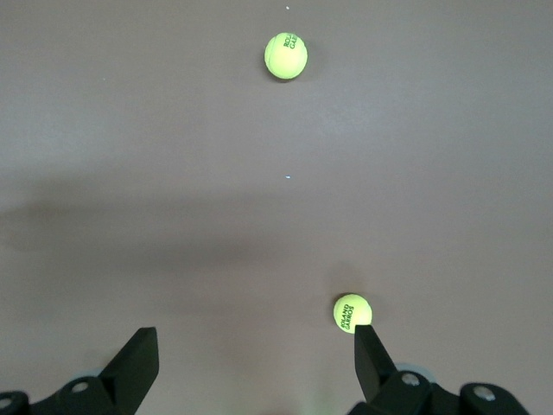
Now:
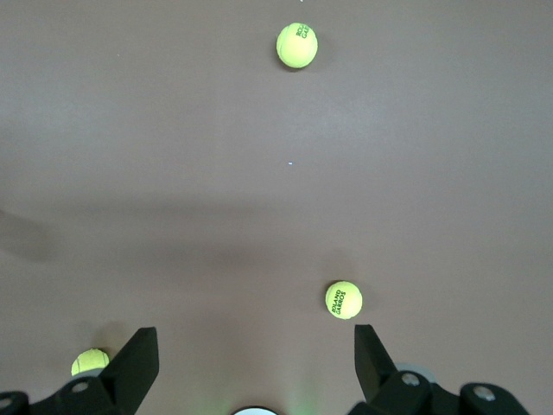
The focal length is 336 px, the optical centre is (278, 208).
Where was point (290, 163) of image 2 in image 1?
[288, 177]
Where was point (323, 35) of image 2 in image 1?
[312, 42]
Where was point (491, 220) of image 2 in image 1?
[500, 221]
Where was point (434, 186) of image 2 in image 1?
[438, 190]
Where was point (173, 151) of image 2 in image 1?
[166, 173]
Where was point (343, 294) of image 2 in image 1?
[351, 308]
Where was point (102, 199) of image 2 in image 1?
[99, 226]
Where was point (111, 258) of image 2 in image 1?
[112, 284]
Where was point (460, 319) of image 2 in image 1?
[475, 324]
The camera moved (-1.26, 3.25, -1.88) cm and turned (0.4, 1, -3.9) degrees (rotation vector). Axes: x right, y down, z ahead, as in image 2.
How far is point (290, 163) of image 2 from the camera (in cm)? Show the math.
Match in image 1: (288, 177)
Lens distortion: small
With the camera's turn undone = (288, 177) rotated by (-0.4, -1, 3.9) degrees = (284, 180)
Parallax in y = 180 - 163 = 17 px
Pixels from centre = 180 - 208 = -28 px
Depth = (focal length * move down - pixels from centre * move ahead) / parallax = (336 * 3.25 - (-28) * (-1.88)) / 17 = (1092 - 52.64) / 17 = 1039.36 / 17 = 61.1 cm
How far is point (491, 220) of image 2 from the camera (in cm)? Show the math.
Match in image 1: (500, 221)
Lens distortion: small
With the camera's turn undone = (500, 221) rotated by (-0.4, -1, 3.9) degrees = (490, 238)
Parallax in y = 238 - 220 = 18 px
Pixels from centre = 238 - 208 = 30 px
Depth = (focal length * move down - pixels from centre * move ahead) / parallax = (336 * 3.25 - 30 * (-1.88)) / 18 = (1092 - (-56.4)) / 18 = 1148.4 / 18 = 63.8 cm
